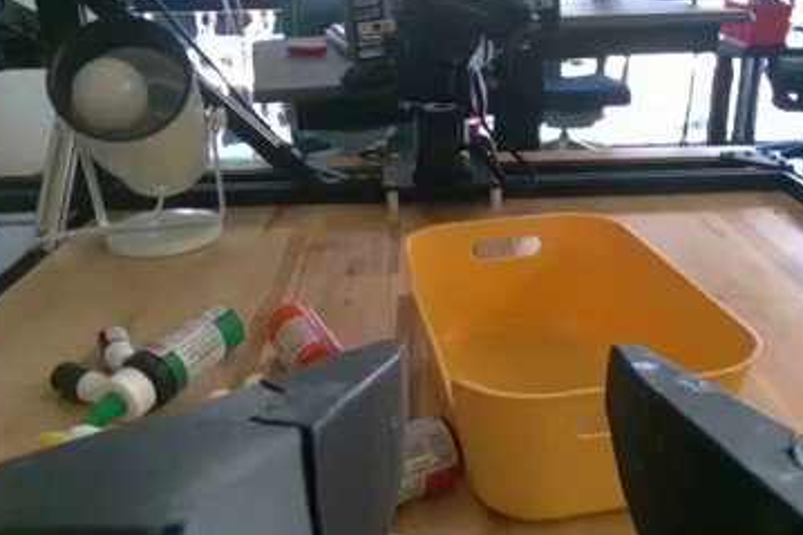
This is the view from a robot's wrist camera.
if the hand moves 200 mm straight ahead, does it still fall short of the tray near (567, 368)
Yes.
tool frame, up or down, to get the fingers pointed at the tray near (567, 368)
Down.
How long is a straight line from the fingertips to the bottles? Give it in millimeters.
About 360 mm.
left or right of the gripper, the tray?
Right.
